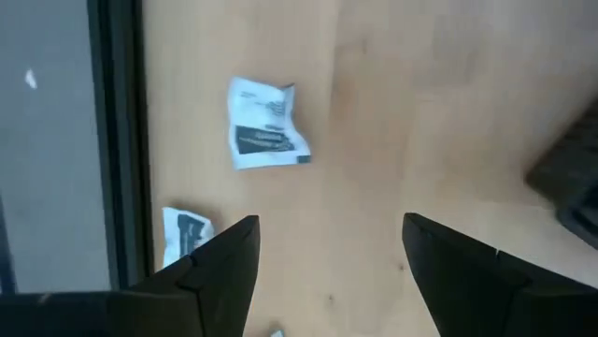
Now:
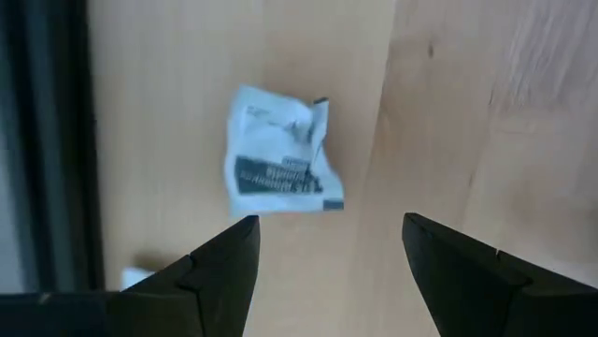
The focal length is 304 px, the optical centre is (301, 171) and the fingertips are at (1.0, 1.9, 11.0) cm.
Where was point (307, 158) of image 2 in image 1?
[282, 125]
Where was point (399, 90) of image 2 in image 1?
[344, 77]
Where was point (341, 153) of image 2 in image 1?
[306, 121]
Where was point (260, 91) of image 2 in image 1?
[248, 81]
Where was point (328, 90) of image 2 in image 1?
[293, 78]
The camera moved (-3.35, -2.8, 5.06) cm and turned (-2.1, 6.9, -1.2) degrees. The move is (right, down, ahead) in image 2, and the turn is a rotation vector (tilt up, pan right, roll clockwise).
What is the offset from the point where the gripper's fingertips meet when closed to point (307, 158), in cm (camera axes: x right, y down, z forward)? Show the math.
Same point in image 1: (282, 125)
Lens distortion: small
Without the rotation = (282, 125) rotated by (2.1, -6.9, 1.2) degrees = (246, 112)
Shift in x = 246 − 307 = -61 px
Pixels from centre = 246 − 301 = -55 px
Depth = (focal length × move right − pixels from centre × move ahead) ÷ shift = (304 × (-3.35) − (-55) × 5.06) ÷ (-61) = (-1018.4 − (-278.3)) ÷ (-61) = -740.1 ÷ (-61) = 12.1 cm
Right of the camera = (x − centre x) × depth ÷ focal length = (307 − 301) × 12.1 ÷ 304 = 0.2 cm
Down from the camera = (y − centre y) × depth ÷ focal length = (158 − 171) × 12.1 ÷ 304 = -0.5 cm
Offset = (right, down, depth) − fingertips = (0.2, -0.5, 12.1) − (1.0, 1.9, 11.0) = (-0.8, -2.4, 1.1) cm
Would closing now pinch that exact spot? no
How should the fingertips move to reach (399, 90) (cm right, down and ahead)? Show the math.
Same point in image 1: (344, 77)
Lens distortion: small
Without the rotation = (344, 77) rotated by (2.1, -6.9, 1.2) degrees = (309, 66)
Shift in x = 309 − 399 = -90 px
Pixels from centre = 309 − 301 = 8 px
Depth = (focal length × move right − pixels from centre × move ahead) ÷ shift = (304 × (-3.35) − 8 × 5.06) ÷ (-90) = (-1018.4 − 40.48) ÷ (-90) = -1058.88 ÷ (-90) = 11.8 cm
Right of the camera = (x − centre x) × depth ÷ focal length = (399 − 301) × 11.8 ÷ 304 = 3.8 cm
Down from the camera = (y − centre y) × depth ÷ focal length = (90 − 171) × 11.8 ÷ 304 = -3.1 cm
Offset = (right, down, depth) − fingertips = (3.8, -3.1, 11.8) − (1.0, 1.9, 11.0) = (2.8, -5.0, 0.8) cm
Would closing now pinch that exact spot? no
